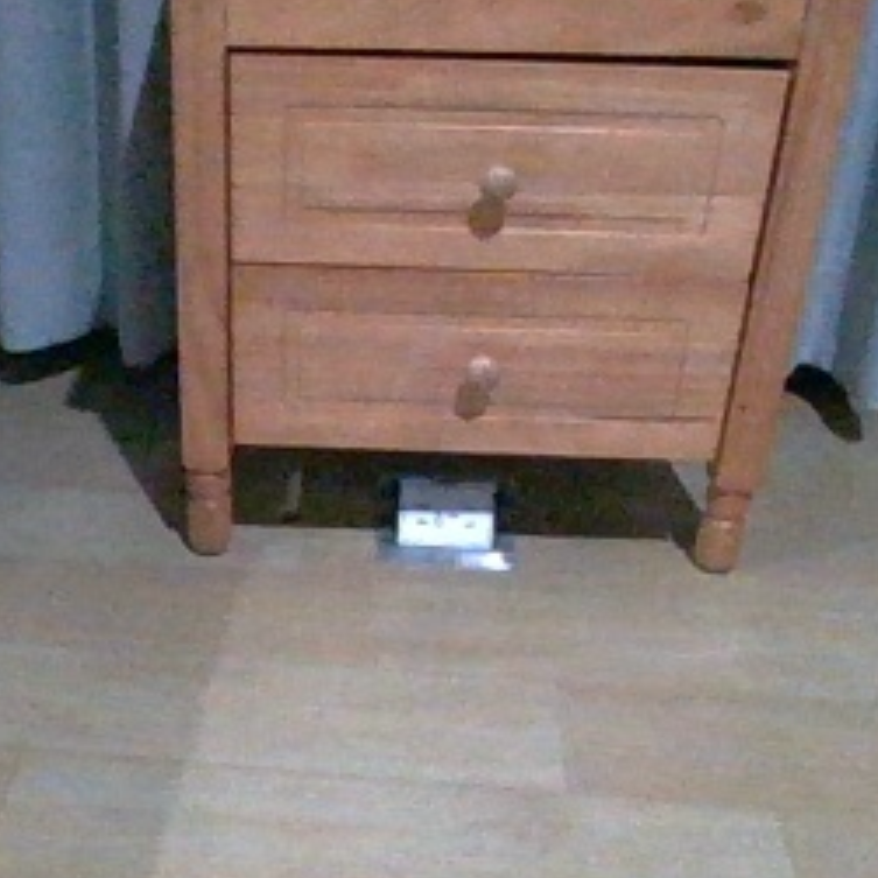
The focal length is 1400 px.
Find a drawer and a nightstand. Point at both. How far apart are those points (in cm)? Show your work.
Drawer: at (575, 166), depth ≈ 96.7 cm
Nightstand: at (505, 131), depth ≈ 95.8 cm
Gap in the image plane ≈ 5.4 cm
Depth gap = 96.7 − 95.8 = 0.9 cm
Total distance = √(gap in the image plane² + depth gap²) = √(5.4² + 0.9²) = 5.5 cm
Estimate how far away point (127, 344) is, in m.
1.37
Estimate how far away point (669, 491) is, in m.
1.27
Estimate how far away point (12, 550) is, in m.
1.17
